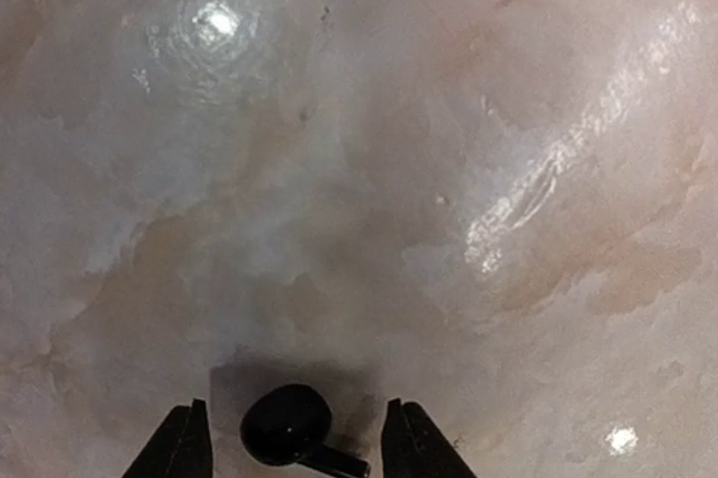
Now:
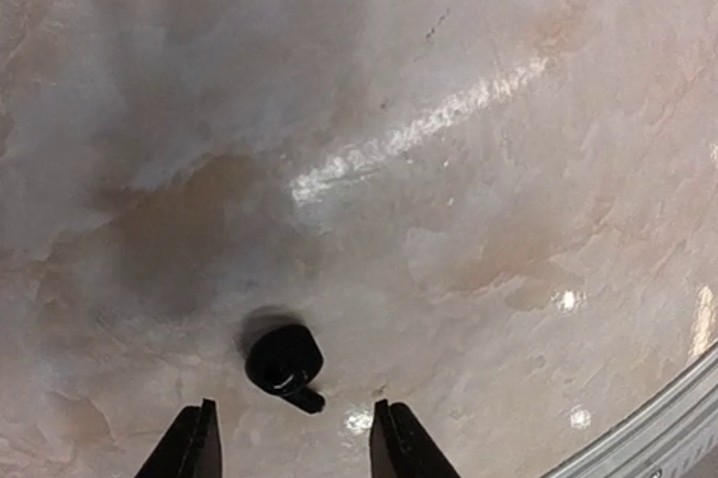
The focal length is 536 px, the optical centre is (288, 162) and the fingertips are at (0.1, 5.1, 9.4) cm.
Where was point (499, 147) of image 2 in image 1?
[486, 117]
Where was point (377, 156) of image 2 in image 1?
[323, 175]
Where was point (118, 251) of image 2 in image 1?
[103, 335]
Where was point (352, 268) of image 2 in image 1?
[350, 311]
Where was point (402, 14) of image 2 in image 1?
[281, 6]
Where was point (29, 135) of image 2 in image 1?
out of view
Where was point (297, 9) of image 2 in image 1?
[168, 50]
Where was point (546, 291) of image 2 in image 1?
[646, 279]
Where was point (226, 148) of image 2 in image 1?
[155, 213]
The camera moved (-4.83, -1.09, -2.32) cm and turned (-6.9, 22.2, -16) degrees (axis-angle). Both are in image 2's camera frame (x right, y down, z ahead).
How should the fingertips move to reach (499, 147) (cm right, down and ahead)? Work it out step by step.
Same point in image 1: (486, 117)
Lens distortion: small
With the camera's turn undone = (486, 117) rotated by (6.9, -22.2, 16) degrees = (286, 82)
Shift in x = 286 - 499 = -213 px
Pixels from centre = 286 - 288 = -2 px
Depth = (focal length * move right - pixels from centre * move ahead) / shift = (536 * (-4.83) - (-2) * (-2.32)) / (-213) = (-2588.88 - 4.64) / (-213) = -2593.52 / (-213) = 12.2 cm
Right of the camera ≈ 5.1 cm
Down from the camera ≈ -0.4 cm
From the fingertips = (right, down, depth) - fingertips = (5.1, -0.4, 12.2) - (0.1, 5.1, 9.4) = (5.0, -5.5, 2.8) cm
If I closed now, would that point be between the fingertips? no
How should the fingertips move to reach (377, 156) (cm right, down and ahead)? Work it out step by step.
Same point in image 1: (323, 175)
Lens distortion: small
With the camera's turn undone = (323, 175) rotated by (6.9, -22.2, 16) degrees = (115, 89)
Shift in x = 115 - 377 = -262 px
Pixels from centre = 115 - 288 = -173 px
Depth = (focal length * move right - pixels from centre * move ahead) / shift = (536 * (-4.83) - (-173) * (-2.32)) / (-262) = (-2588.88 - 401.36) / (-262) = -2990.24 / (-262) = 11.4 cm
Right of the camera = (x - centre x) * depth / focal length = (377 - 288) * 11.4 / 536 = 1.9 cm
Down from the camera = (y - centre y) * depth / focal length = (156 - 162) * 11.4 / 536 = -0.1 cm
From the fingertips = (right, down, depth) - fingertips = (1.9, -0.1, 11.4) - (0.1, 5.1, 9.4) = (1.8, -5.2, 2.0) cm
If I closed now, would that point be between the fingertips? no
